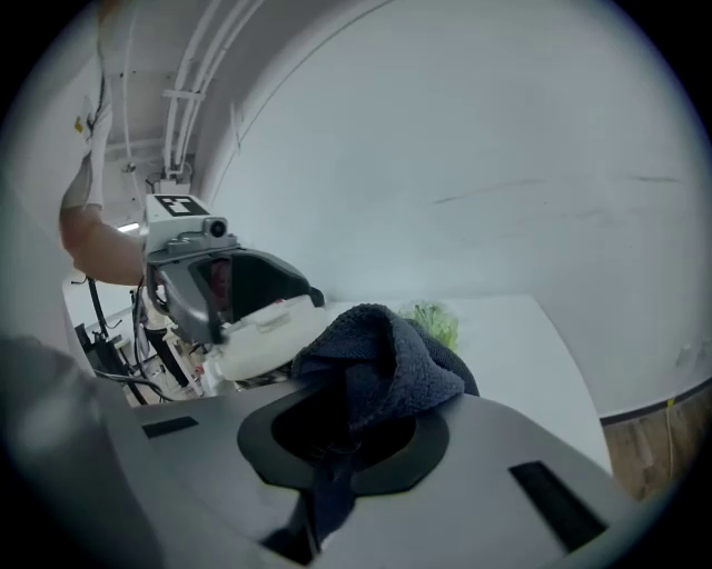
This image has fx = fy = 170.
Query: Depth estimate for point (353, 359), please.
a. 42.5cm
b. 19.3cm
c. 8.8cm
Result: c
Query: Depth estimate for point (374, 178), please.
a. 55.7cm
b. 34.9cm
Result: a
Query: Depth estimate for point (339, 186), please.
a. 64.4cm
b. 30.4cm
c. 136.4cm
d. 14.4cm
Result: a
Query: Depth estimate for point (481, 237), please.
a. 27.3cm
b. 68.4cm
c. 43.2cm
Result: c
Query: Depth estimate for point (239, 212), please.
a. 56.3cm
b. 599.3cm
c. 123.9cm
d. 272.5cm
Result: c
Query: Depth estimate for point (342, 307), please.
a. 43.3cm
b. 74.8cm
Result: b
